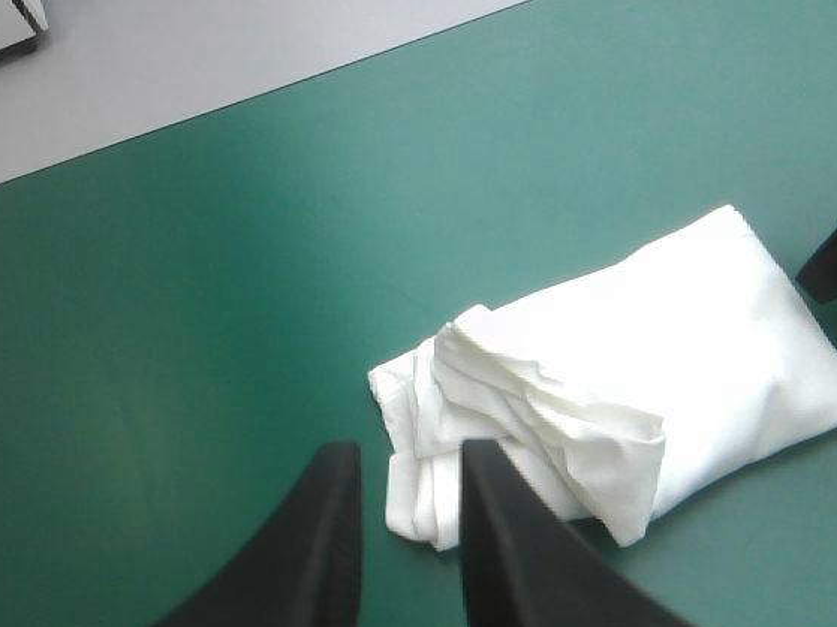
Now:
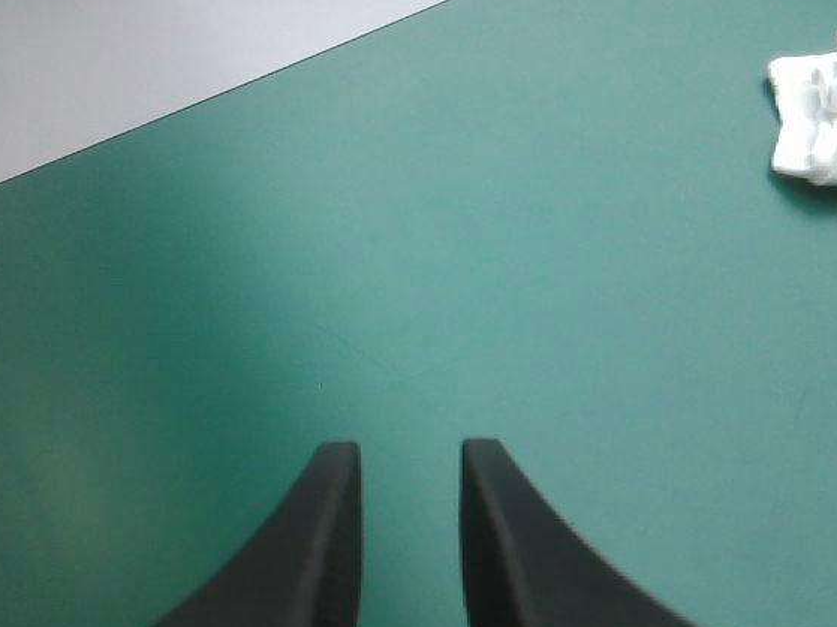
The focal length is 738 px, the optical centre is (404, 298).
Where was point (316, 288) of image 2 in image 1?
[415, 267]
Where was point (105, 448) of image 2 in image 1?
[203, 404]
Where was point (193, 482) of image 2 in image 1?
[286, 446]
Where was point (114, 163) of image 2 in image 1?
[225, 131]
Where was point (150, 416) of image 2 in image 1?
[247, 378]
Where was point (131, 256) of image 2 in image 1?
[236, 222]
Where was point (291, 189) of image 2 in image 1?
[395, 167]
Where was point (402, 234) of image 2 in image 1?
[504, 220]
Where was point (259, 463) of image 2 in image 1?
[350, 433]
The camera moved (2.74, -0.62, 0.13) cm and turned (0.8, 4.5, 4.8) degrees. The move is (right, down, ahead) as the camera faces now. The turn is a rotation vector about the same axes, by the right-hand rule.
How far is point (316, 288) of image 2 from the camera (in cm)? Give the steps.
Match in image 1: (415, 267)
Lens distortion: small
Corrected for the turn = (415, 267) rotated by (-0.8, -4.5, -4.8) degrees = (355, 279)
Shift in x = 355 - 316 = 39 px
Pixels from centre = 355 - 404 = -49 px
Depth = (focal length * move right - pixels from centre * move ahead) / shift = (738 * 2.74 - (-49) * 0.13) / 39 = (2022.12 - (-6.37)) / 39 = 2028.49 / 39 = 52.0 cm
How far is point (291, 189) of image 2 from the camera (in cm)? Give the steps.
Match in image 1: (395, 167)
Lens distortion: small
Corrected for the turn = (395, 167) rotated by (-0.8, -4.5, -4.8) degrees = (326, 181)
Shift in x = 326 - 291 = 35 px
Pixels from centre = 326 - 404 = -78 px
Depth = (focal length * move right - pixels from centre * move ahead) / shift = (738 * 2.74 - (-78) * 0.13) / 35 = (2022.12 - (-10.14)) / 35 = 2032.26 / 35 = 58.1 cm
